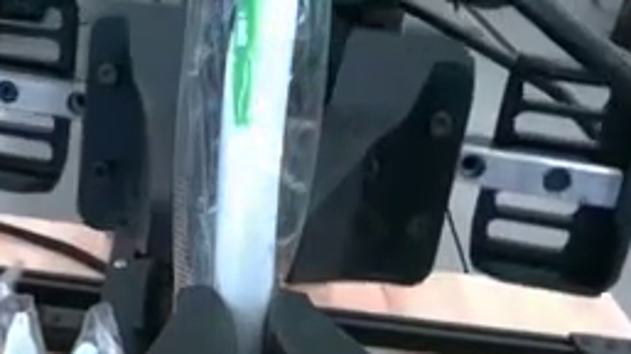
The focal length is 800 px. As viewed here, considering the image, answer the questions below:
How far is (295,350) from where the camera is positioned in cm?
8.6

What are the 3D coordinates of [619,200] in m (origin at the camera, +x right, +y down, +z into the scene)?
(0.073, 0.006, 0.212)

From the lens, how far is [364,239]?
0.644ft

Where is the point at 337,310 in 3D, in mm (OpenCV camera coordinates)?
(15, 110, 667)

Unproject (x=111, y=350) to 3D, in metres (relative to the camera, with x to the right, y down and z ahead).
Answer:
(-0.079, 0.068, 0.301)

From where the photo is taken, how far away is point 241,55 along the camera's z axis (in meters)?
0.101

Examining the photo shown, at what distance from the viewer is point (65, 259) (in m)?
0.672

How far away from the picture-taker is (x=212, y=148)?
4.02 inches

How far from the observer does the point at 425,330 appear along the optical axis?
26.27 inches

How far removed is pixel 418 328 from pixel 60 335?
0.943 feet

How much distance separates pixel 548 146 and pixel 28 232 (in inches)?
22.37

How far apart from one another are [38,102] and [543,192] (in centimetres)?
13.4

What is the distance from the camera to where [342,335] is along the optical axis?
0.300ft

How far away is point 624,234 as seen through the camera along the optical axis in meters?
0.212

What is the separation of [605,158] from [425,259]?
5.4 cm

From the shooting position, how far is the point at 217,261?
0.101 m

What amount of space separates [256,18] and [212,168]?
2.0 centimetres
